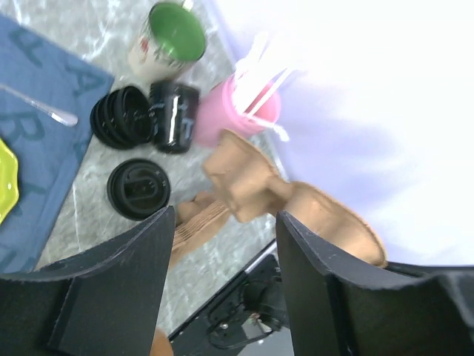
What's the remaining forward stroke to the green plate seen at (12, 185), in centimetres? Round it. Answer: 15
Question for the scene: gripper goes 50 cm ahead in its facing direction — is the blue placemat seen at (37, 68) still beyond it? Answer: No
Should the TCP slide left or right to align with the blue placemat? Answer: left
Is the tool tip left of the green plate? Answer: No
